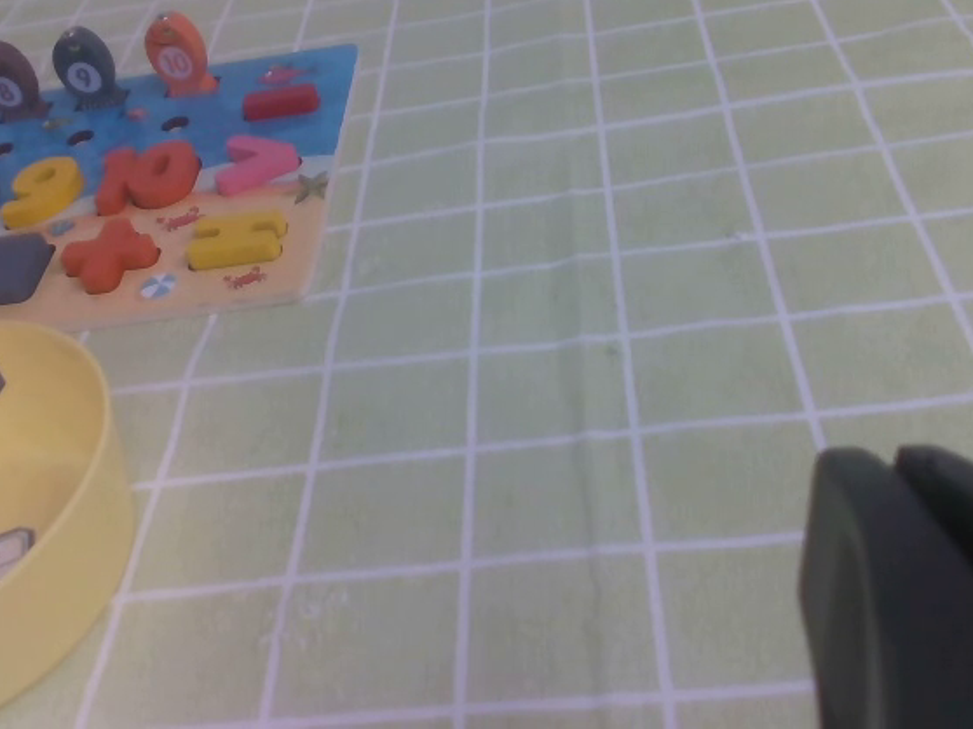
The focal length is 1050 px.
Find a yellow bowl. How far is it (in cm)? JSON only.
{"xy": [21, 562], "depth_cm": 27.2}
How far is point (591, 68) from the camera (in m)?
0.469
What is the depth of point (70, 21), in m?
0.641
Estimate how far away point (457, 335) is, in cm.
35.8
